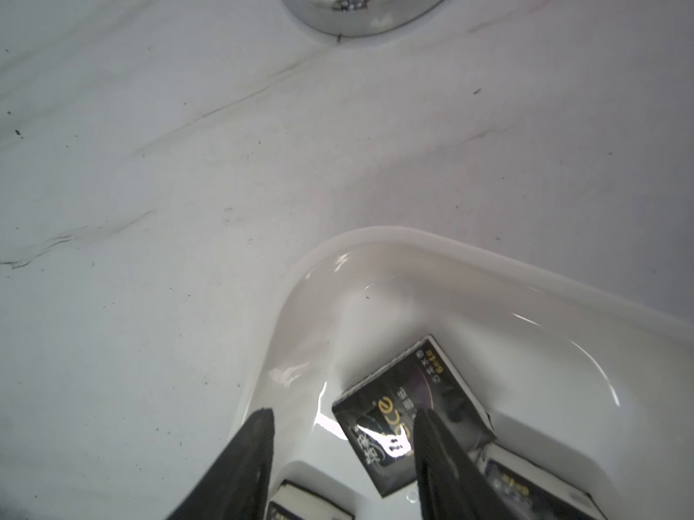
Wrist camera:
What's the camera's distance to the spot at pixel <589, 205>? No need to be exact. 0.14 m
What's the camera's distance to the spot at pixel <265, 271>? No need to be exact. 0.19 m
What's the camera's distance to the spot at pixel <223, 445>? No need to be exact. 0.20 m
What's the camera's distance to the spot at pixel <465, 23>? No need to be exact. 0.15 m
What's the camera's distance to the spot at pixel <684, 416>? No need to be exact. 0.12 m
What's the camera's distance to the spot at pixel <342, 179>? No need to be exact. 0.17 m
